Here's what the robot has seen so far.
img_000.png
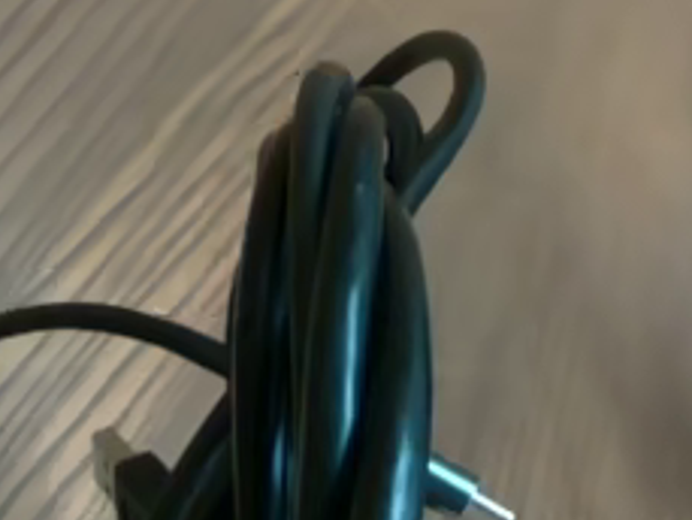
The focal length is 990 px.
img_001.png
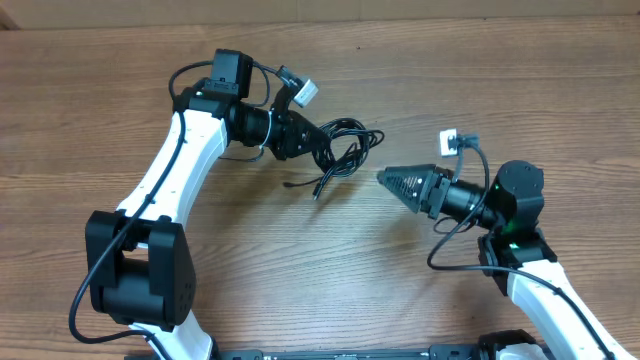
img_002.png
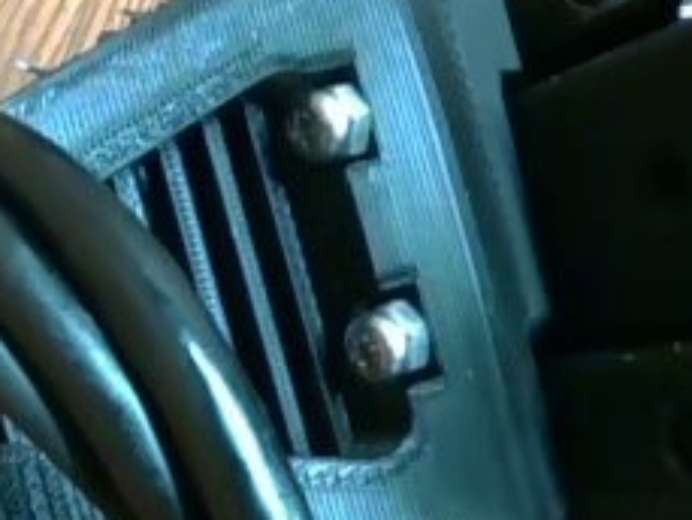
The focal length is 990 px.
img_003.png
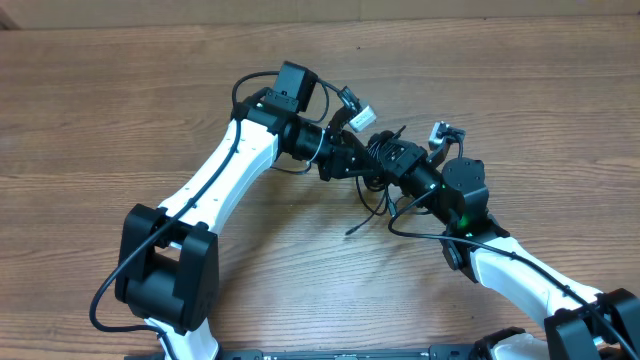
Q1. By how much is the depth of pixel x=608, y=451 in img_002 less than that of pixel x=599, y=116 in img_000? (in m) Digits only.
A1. 0.458

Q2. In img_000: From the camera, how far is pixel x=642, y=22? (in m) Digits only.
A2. 0.628

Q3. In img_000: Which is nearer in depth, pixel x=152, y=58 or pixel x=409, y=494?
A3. pixel x=409, y=494

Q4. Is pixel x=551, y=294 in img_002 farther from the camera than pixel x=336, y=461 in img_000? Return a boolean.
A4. true

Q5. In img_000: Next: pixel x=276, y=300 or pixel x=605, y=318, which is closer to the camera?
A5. pixel x=276, y=300

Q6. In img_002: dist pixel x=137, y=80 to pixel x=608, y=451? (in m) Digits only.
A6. 0.054

